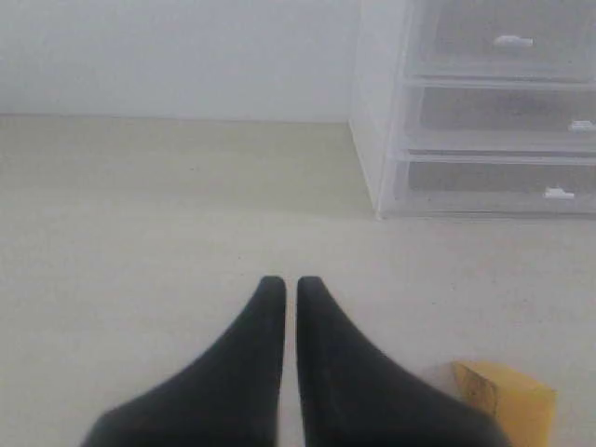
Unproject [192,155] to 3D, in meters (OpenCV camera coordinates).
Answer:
(-0.132, -0.059, 0.581)

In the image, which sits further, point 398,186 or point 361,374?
point 398,186

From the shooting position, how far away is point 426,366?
327 mm

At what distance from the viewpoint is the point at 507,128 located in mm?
437

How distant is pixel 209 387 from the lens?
0.213 ft

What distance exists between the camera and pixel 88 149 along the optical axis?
58.5 centimetres

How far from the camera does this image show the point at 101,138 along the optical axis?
612mm

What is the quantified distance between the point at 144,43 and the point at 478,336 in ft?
1.734

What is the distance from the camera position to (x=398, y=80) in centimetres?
40.7

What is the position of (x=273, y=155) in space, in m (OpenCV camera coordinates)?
(-0.029, -0.060, 0.588)

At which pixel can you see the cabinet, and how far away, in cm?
(372,112), 49.9 cm

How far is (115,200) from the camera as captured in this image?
1.607 ft

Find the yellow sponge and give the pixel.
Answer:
[507,401]

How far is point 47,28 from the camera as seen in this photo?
59.9 cm

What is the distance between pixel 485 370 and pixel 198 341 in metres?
0.200

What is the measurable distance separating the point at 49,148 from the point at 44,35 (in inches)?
5.99

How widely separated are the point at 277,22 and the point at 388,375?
1.931 feet

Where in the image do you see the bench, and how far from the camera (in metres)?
(141,234), 0.442 metres

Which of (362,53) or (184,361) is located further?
(362,53)
